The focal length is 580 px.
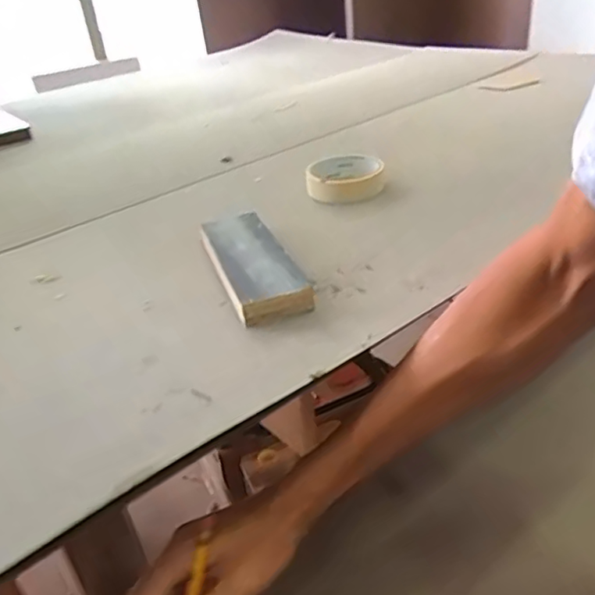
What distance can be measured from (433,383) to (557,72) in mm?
815

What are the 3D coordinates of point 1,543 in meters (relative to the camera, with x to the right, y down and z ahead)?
(-0.144, 0.120, 0.280)

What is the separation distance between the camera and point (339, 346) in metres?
0.41

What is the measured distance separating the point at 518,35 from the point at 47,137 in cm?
153.4

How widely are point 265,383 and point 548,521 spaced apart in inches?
13.78

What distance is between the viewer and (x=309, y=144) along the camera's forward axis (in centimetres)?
80.8

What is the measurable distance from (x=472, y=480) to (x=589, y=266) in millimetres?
303

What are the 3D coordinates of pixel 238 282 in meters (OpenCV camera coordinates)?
(-0.047, -0.012, 0.460)

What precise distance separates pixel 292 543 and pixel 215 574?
0.05 meters

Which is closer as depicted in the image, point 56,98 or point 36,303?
point 36,303

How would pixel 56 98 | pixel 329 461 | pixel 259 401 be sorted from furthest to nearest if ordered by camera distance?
pixel 56 98
pixel 329 461
pixel 259 401

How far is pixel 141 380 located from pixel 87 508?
0.10 m

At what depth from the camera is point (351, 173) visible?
70.5cm

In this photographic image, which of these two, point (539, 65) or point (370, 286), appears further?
point (539, 65)

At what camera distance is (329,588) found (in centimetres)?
51.9

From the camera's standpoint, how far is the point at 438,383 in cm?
38.9

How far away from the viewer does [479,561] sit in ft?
1.70

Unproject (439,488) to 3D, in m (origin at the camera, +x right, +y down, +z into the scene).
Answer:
(0.143, 0.193, 0.576)

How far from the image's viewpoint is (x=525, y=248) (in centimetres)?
38.2

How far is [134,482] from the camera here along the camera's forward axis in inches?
12.17

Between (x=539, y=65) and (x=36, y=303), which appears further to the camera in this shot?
(x=539, y=65)

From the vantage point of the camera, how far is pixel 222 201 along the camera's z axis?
0.69 meters

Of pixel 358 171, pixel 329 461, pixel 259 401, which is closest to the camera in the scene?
pixel 259 401
